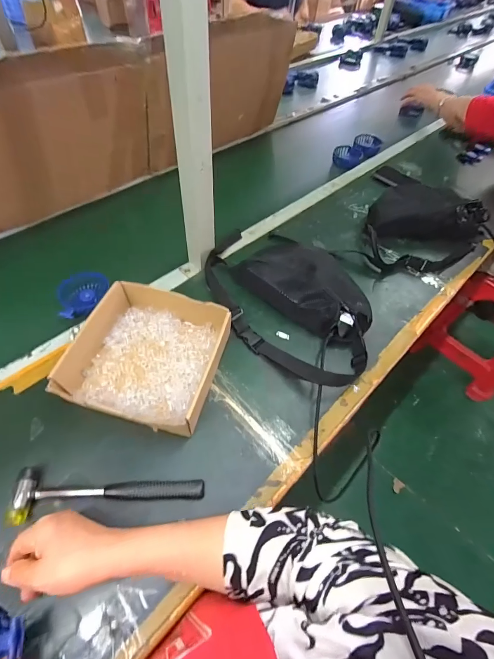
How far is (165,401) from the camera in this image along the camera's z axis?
0.496 metres

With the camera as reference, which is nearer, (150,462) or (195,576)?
(195,576)

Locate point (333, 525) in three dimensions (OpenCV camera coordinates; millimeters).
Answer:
(90, 204, 338)

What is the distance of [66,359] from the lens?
0.470 m

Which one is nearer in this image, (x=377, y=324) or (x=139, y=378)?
(x=139, y=378)

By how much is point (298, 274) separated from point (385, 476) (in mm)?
871

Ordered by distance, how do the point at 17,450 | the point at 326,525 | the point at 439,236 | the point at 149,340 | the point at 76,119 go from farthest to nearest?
1. the point at 439,236
2. the point at 76,119
3. the point at 149,340
4. the point at 17,450
5. the point at 326,525

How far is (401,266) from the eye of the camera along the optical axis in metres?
0.719

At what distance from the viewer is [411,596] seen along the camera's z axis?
235mm

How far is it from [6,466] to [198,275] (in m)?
0.447

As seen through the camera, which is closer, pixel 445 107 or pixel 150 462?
pixel 150 462

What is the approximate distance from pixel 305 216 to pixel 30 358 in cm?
64.4

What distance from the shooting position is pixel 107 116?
65.7 centimetres

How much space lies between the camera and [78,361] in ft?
1.632

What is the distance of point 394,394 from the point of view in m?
1.260

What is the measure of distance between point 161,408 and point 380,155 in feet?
3.021

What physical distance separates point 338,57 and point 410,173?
84.3 cm

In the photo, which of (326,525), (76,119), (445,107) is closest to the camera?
(326,525)

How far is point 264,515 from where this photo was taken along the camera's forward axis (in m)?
0.362

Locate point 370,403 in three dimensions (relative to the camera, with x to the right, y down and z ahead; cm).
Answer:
(45.6, 27.1, 119.6)

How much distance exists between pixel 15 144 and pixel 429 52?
2.128m

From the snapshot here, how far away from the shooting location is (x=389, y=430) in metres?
1.200

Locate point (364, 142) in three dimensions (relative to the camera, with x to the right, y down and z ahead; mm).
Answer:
(350, -559, 968)
